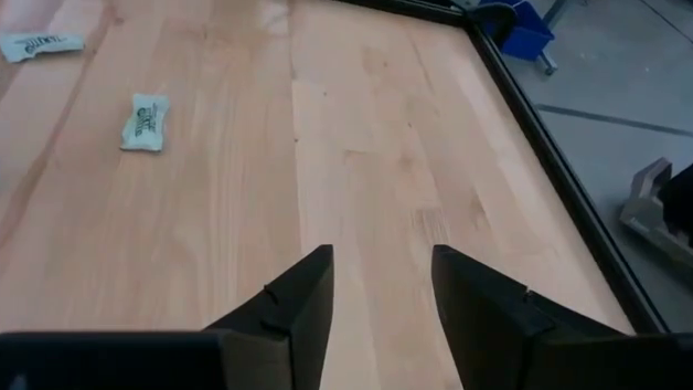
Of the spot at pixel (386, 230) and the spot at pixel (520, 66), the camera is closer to the spot at pixel (386, 230).
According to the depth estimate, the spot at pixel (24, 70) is 0.307 metres from the camera.
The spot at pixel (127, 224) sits 0.252 metres from the camera.
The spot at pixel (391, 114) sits 0.410 metres from the camera.
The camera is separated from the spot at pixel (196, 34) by 0.400 metres.
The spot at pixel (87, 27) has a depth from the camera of 0.359 metres.
